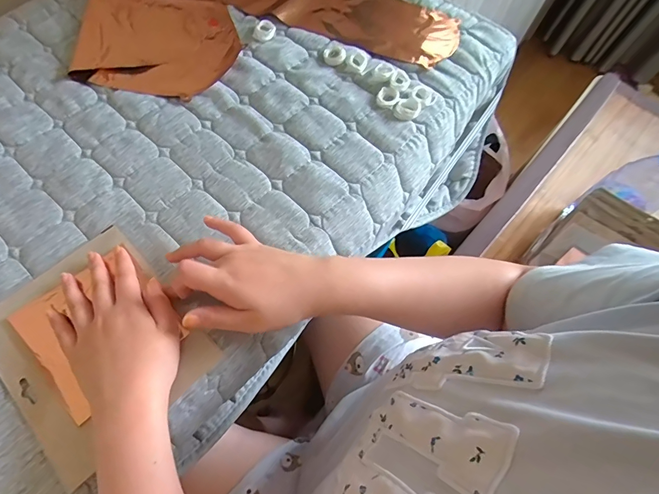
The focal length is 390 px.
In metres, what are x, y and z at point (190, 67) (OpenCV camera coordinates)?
(-0.193, -0.247, 0.524)

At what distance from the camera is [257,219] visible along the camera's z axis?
43.9 cm

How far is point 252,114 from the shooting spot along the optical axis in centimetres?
49.5

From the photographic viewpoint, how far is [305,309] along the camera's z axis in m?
0.354

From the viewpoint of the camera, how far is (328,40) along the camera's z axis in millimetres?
556

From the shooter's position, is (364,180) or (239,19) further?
(239,19)

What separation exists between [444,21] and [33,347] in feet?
2.195

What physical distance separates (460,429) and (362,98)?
412 mm

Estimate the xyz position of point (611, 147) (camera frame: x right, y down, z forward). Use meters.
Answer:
(0.720, -0.258, 1.086)

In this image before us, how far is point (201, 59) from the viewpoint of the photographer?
1.727 ft

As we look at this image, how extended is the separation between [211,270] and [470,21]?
21.87 inches

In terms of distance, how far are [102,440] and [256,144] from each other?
34.9 cm

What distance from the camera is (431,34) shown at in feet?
1.943

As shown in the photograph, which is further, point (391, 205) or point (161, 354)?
point (391, 205)

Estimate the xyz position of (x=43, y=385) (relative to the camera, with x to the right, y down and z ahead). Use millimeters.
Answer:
(-267, 129, 343)

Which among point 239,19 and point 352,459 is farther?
point 239,19

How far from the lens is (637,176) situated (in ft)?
2.632

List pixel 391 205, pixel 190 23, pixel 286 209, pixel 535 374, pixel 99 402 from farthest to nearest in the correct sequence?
pixel 190 23 > pixel 391 205 > pixel 286 209 > pixel 99 402 > pixel 535 374

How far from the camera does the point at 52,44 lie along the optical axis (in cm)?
51.2

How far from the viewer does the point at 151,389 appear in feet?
1.024

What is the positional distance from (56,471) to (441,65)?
64.1cm

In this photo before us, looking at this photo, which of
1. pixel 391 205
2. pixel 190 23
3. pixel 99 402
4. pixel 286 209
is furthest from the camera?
pixel 190 23

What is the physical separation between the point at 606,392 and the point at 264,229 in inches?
12.57
